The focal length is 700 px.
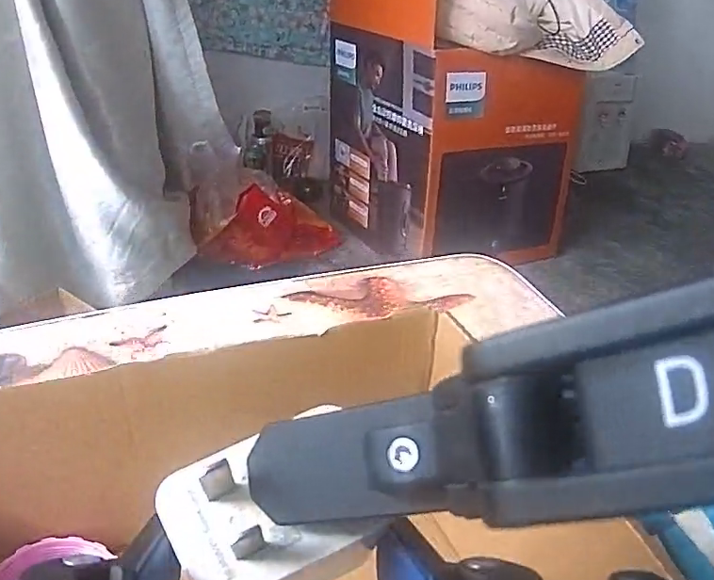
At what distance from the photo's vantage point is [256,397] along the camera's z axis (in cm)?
33.2

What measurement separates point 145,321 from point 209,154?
101.3 centimetres

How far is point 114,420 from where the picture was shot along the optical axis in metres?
0.31

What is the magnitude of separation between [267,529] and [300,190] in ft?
6.33

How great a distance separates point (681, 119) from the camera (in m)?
2.83

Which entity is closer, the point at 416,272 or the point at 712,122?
the point at 416,272

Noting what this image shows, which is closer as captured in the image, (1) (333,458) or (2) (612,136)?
(1) (333,458)

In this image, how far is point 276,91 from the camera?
204.3 centimetres

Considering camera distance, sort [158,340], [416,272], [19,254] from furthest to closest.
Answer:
1. [19,254]
2. [416,272]
3. [158,340]

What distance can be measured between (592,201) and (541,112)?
0.76 metres

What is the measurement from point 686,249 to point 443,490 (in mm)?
2097

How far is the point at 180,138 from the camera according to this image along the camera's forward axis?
4.784 feet

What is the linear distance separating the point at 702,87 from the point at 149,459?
123.75 inches

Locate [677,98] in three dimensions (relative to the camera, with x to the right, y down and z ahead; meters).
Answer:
(1.397, -0.849, 2.759)

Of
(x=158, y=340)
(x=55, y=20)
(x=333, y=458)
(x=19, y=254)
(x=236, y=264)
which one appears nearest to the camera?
(x=333, y=458)

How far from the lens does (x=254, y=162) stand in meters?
1.90

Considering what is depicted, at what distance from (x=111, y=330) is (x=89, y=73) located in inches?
32.47

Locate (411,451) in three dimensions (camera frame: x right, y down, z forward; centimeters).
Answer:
(0.8, 2.4, 10.2)

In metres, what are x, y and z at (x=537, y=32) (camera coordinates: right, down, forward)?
(0.393, -0.555, 1.411)

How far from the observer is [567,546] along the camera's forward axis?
0.875 ft

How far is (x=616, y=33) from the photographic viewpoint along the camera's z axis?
4.800 ft

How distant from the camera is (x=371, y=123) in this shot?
5.355 feet
